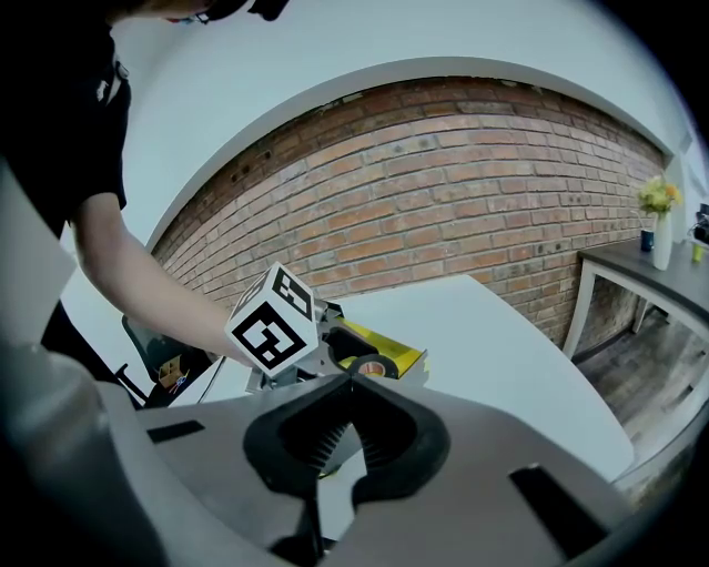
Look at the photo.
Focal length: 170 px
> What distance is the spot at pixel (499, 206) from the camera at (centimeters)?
42.8 cm
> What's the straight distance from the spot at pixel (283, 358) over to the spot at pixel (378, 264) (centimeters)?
48.7 cm
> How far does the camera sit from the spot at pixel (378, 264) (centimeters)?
57.7 cm
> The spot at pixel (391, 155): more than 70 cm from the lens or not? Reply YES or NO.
NO
